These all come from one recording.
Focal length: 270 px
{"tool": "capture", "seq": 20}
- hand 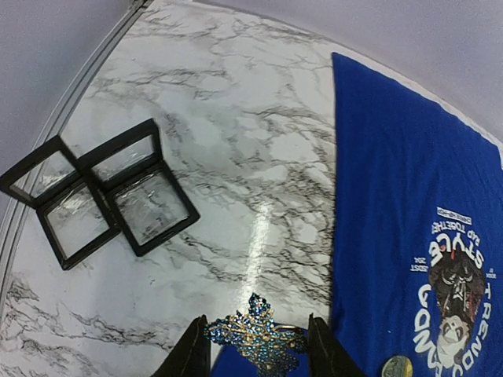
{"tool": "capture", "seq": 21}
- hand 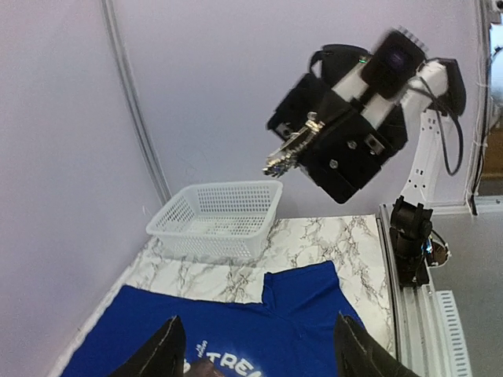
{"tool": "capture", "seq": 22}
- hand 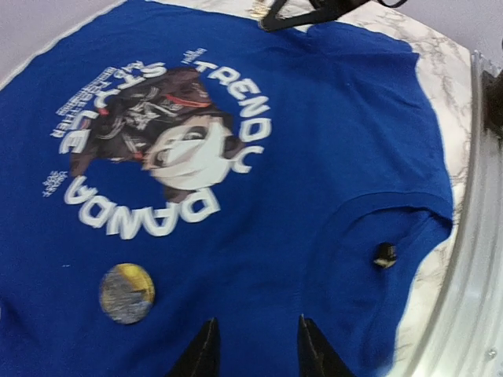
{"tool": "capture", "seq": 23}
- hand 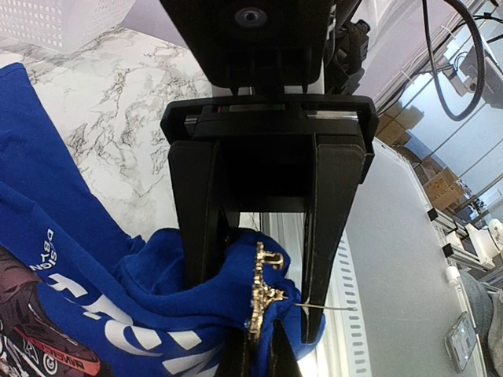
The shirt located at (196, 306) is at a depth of 3 in.
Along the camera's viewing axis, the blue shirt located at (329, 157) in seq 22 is 9 in out.
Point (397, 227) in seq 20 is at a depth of 12 in.
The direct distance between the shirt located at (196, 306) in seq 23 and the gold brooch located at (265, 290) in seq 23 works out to 1 in.
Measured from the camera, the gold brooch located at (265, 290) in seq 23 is 3 in away.
